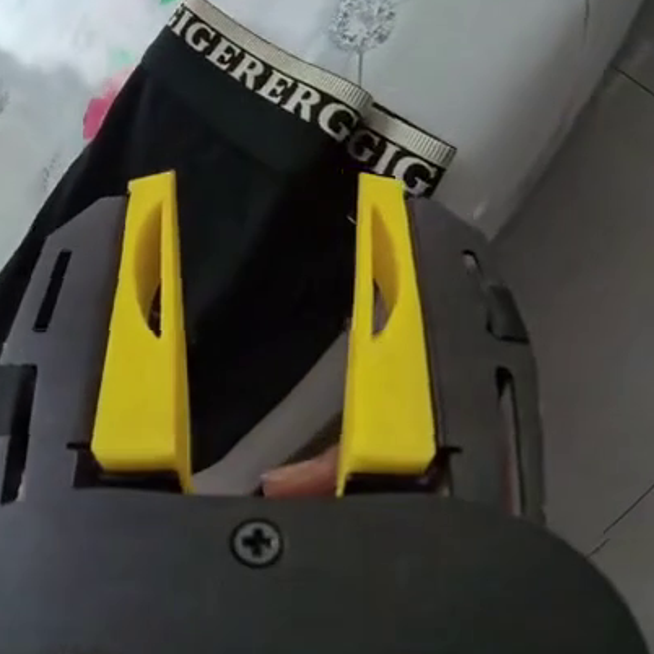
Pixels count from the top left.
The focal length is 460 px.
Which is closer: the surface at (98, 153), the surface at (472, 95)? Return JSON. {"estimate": "surface at (472, 95)"}
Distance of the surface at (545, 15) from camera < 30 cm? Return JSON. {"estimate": true}
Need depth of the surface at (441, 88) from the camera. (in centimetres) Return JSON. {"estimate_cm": 19.4}
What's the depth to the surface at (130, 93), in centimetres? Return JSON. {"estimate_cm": 21.6}
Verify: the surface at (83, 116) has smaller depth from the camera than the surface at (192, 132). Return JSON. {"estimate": false}
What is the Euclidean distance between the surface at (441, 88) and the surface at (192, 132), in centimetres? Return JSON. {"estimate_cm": 12.5}
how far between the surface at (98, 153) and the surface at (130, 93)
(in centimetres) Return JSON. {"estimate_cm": 4.2}
